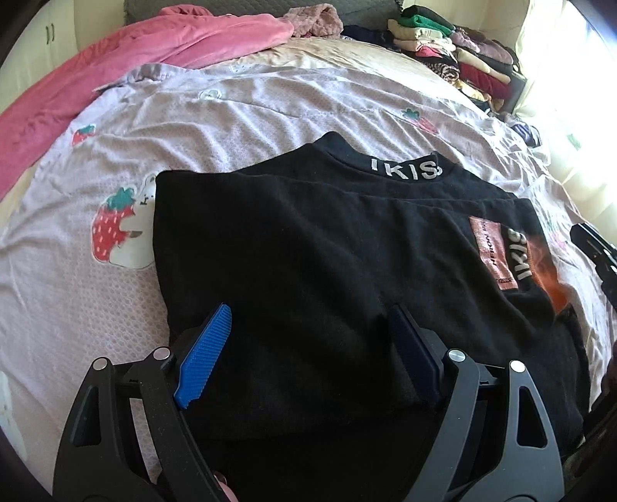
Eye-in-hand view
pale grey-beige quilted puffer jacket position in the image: Not visible.
